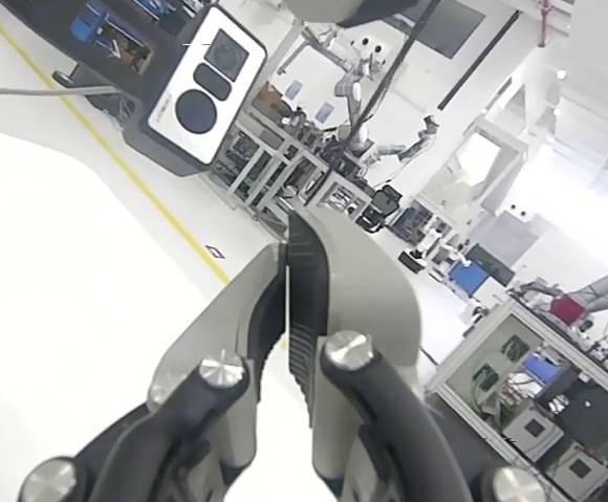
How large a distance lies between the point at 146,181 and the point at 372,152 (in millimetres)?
2393

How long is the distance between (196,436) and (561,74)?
8077 mm

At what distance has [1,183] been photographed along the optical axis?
551mm

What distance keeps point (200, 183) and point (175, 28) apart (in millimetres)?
3974

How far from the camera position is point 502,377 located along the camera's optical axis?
10.462 feet

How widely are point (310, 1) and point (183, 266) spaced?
2.434m

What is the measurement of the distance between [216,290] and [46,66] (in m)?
2.757

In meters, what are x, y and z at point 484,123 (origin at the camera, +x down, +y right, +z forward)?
(-1.881, 2.623, 6.872)

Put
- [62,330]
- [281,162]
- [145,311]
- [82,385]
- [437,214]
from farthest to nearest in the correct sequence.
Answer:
1. [437,214]
2. [281,162]
3. [145,311]
4. [62,330]
5. [82,385]

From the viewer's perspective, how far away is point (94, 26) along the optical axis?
0.579 feet

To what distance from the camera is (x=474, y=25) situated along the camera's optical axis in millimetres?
6897

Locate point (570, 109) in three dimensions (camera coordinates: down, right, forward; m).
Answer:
(-2.008, 3.740, 6.680)

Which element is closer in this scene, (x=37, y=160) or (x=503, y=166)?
(x=37, y=160)

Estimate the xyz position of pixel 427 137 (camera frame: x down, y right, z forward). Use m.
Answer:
(-1.192, 1.274, 4.905)

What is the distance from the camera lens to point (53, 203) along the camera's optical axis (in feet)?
1.964

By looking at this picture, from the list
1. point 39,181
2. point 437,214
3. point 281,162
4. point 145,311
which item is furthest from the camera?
point 437,214

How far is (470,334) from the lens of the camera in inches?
126.81

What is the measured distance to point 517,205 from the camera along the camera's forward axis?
6740mm

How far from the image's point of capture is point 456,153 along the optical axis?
6878 mm

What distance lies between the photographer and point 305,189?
4.523m

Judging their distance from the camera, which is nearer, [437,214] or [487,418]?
[487,418]

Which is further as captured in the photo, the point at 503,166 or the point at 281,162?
the point at 503,166

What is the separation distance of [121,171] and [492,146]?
557.6cm
